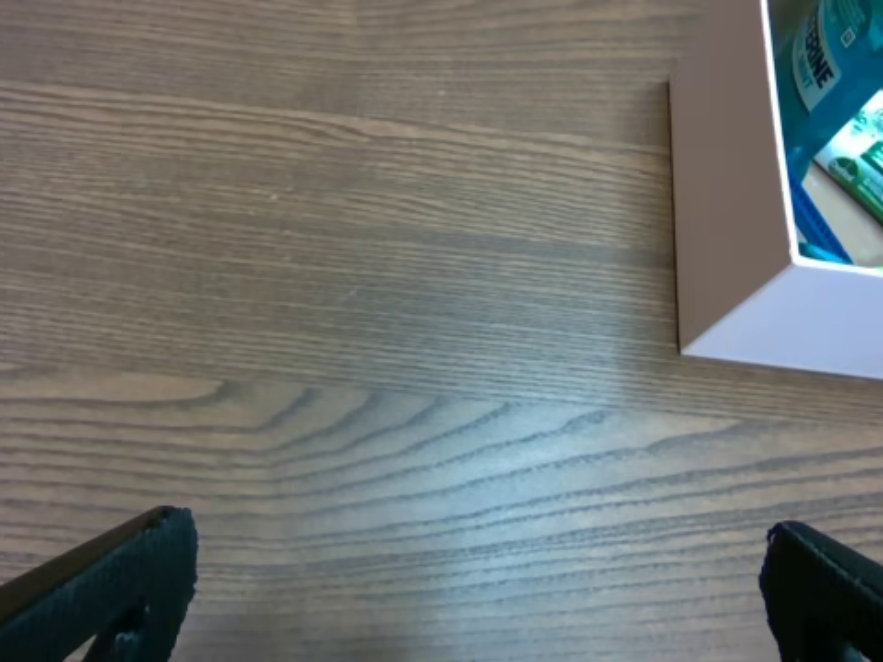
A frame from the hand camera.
**Question:** tool tip to the teal mouthwash bottle at (x=861, y=43), in tool frame
a. right by 15.8 cm, down by 7.2 cm, forward by 19.8 cm
b. left by 15.8 cm, up by 7.2 cm, forward by 19.8 cm
c. right by 15.8 cm, up by 7.2 cm, forward by 19.8 cm
d. left by 15.8 cm, down by 7.2 cm, forward by 19.8 cm
**Answer:** c

